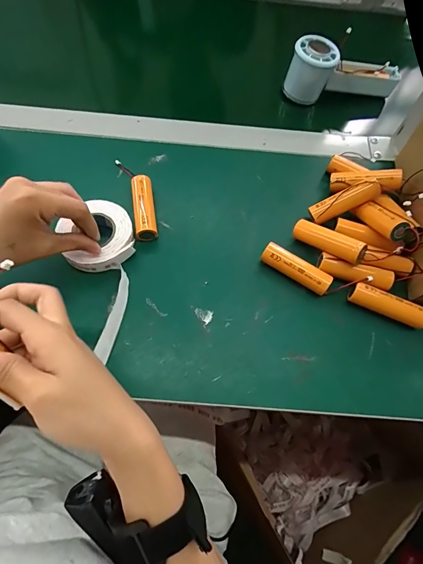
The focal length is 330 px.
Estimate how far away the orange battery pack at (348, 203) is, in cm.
35.1
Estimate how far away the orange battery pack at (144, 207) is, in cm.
35.5
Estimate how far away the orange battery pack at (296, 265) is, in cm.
33.4
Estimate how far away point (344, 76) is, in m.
0.416
